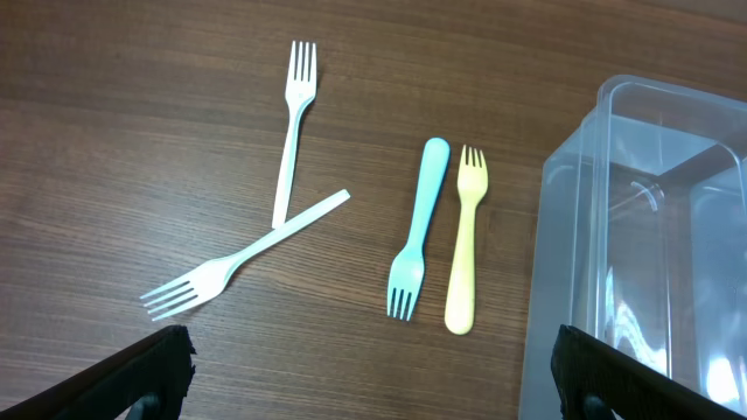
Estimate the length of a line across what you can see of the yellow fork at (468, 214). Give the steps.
Real size ≈ 15.8 cm
Endpoints: (458, 334), (475, 149)
Size in pixels = √((475 - 458)² + (334 - 149)²) = 186 px
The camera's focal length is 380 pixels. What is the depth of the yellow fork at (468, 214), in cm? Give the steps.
Distance = focal length × real size / size in pixels = 380 × 15.8 / 186 = 32.3 cm
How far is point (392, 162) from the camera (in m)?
0.328
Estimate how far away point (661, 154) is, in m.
0.307
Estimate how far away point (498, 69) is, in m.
0.371
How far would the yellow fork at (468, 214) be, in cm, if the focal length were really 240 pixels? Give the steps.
Distance = focal length × real size / size in pixels = 240 × 15.8 / 186 = 20.4 cm
